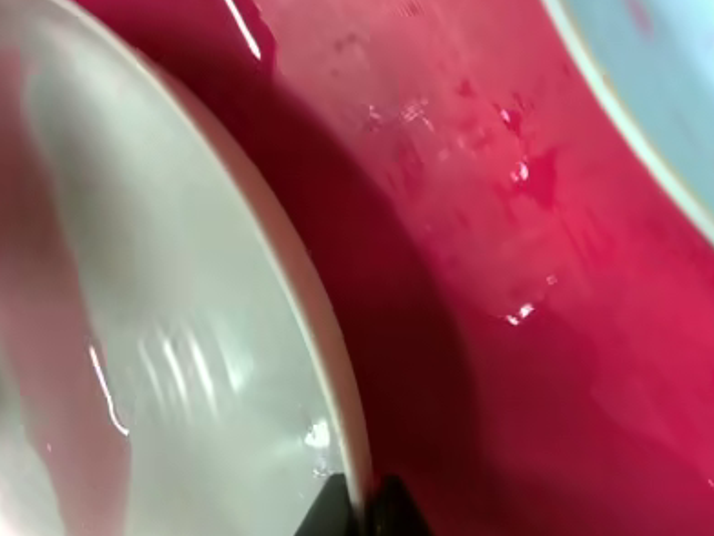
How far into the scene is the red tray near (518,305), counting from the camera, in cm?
~8.7 cm
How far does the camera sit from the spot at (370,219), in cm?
~9.6 cm
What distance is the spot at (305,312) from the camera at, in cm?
~9.3 cm
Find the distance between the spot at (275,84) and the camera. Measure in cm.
~10.0 cm
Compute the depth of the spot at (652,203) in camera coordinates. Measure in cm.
~7.6 cm
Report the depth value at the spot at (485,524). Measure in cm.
~9.5 cm
